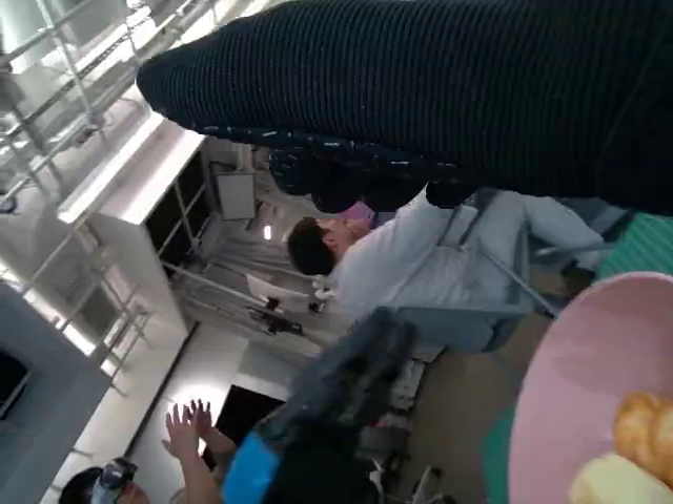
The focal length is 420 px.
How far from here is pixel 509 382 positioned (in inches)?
88.61

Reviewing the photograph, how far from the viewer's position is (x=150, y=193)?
10.354 ft

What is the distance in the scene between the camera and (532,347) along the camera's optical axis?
6.983 feet

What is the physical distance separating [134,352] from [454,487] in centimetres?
341.0

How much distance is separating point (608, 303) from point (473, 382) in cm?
274.1

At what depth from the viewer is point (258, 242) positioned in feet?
17.746

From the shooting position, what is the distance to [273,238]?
5468 mm

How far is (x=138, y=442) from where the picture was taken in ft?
13.191

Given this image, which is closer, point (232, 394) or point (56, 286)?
point (56, 286)

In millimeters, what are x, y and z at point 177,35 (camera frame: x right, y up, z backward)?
(-1272, 1734, -3384)

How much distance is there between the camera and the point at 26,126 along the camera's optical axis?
240.1cm

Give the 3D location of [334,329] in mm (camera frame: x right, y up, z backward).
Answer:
(-5, -852, -4576)

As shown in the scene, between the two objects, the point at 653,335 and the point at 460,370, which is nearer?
the point at 653,335

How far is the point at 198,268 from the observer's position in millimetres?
5046

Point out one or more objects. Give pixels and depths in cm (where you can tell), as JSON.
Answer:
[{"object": "seated person", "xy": [410, 264], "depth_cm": 138.0}, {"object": "glove", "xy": [442, 95]}]

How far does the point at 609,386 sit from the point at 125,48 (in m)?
3.579

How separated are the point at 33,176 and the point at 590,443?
290.0cm

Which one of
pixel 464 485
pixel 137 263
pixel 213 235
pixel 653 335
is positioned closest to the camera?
pixel 653 335
